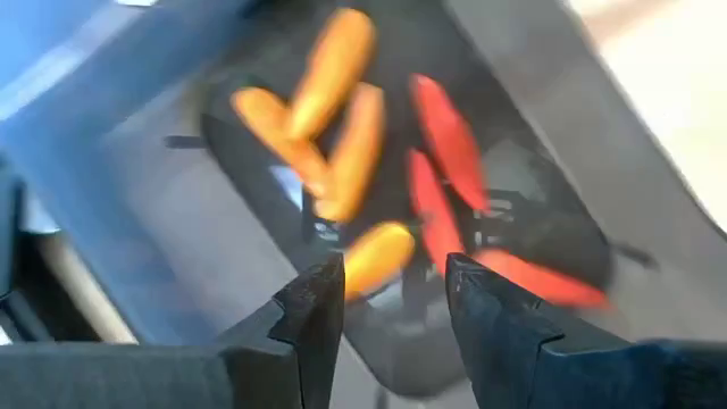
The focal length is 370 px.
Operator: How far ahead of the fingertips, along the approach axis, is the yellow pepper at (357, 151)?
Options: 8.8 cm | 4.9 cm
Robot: 4.9 cm
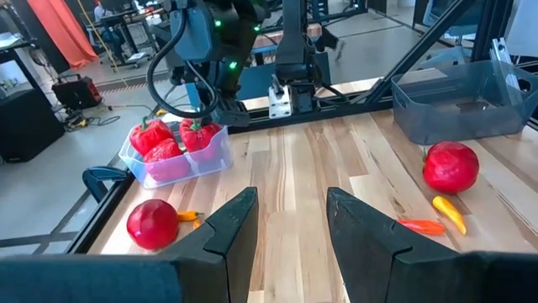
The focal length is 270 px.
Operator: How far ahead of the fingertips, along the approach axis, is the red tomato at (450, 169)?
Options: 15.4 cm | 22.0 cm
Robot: 22.0 cm
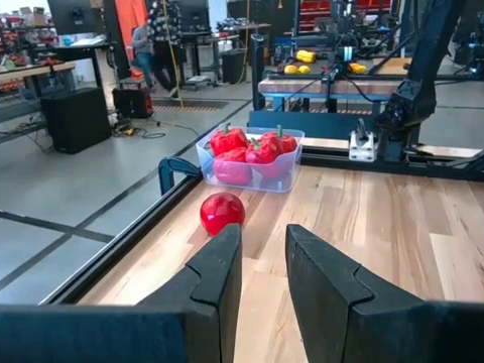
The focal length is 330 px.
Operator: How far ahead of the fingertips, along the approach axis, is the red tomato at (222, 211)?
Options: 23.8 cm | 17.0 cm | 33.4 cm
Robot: 33.4 cm
